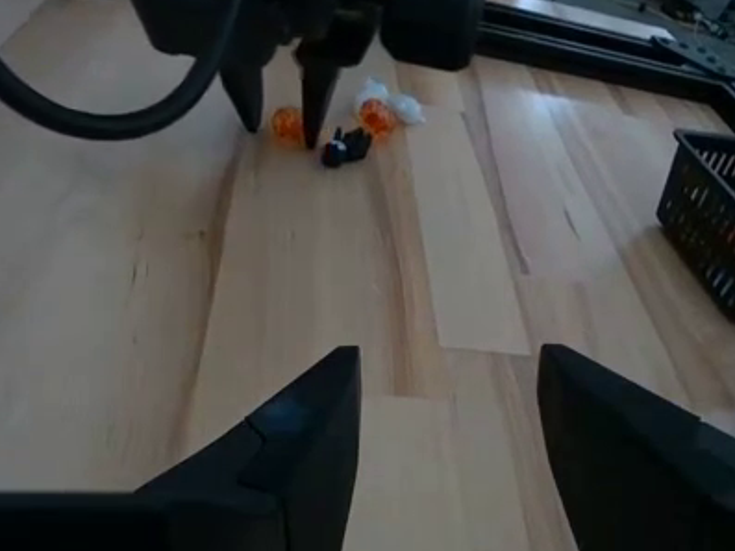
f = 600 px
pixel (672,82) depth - 49.9 centimeters.
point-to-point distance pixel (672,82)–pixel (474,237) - 32.0 centimeters.
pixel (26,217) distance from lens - 24.9 centimeters.
